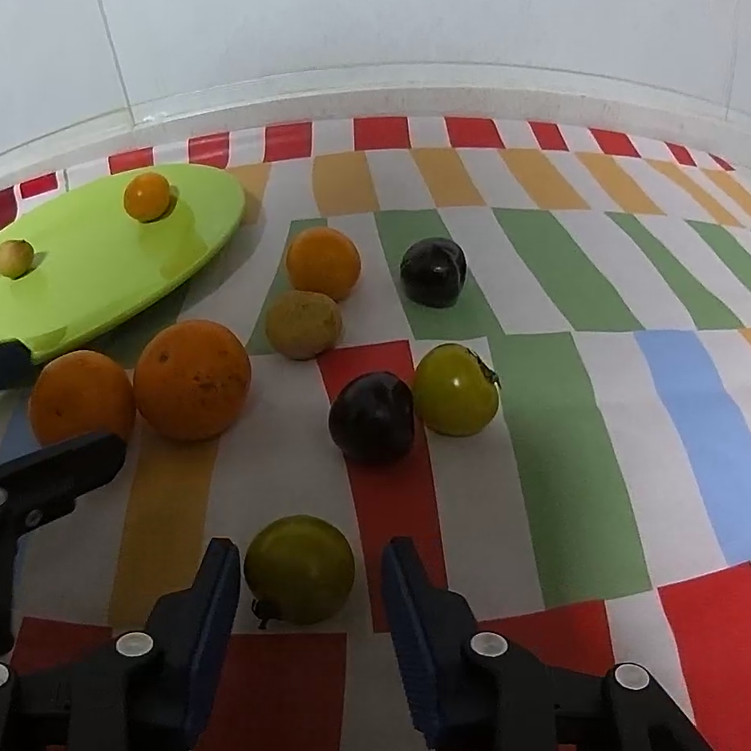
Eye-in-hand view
Prompt: Which way would a fan aimed from the yellow-green fruit at x=304, y=321 at the tan fruit at x=15, y=256 push the air, right or left as seen by the camera?
Response: left

Prompt: Which of the tan fruit at x=15, y=256 or the yellow-green fruit at x=304, y=321 would a ball rolled straight from the camera at constant speed take longer to hit, if aimed at each in turn?
Response: the tan fruit

Prompt: Which wording, closer to or farther from, turns 'the yellow-green fruit at x=304, y=321 is ___ the lens than the tan fruit at x=15, y=256' into an incorrect statement?
Response: farther from

Prompt: In a mirror-image copy of this photo, is the tan fruit at x=15, y=256 to the left or right of the yellow-green fruit at x=304, y=321?
Response: right

